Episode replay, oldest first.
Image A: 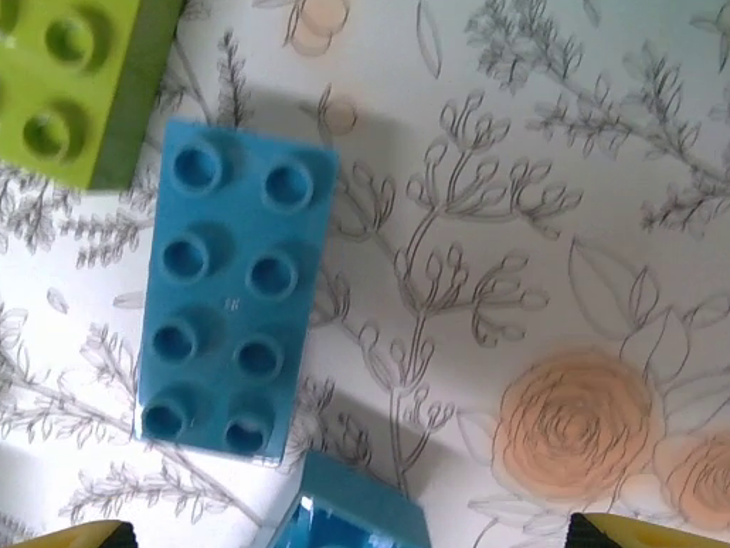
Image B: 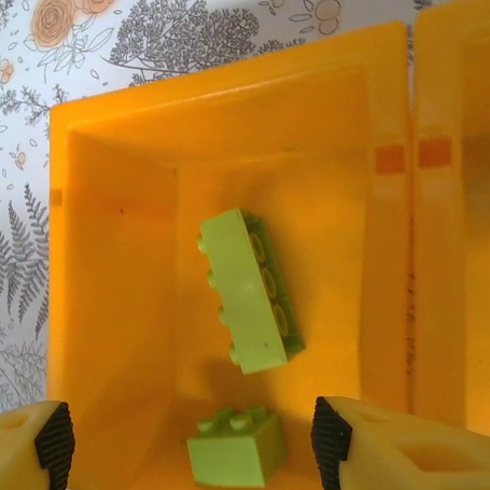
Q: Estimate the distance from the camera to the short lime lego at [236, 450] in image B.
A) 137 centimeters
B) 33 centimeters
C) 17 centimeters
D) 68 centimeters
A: C) 17 centimeters
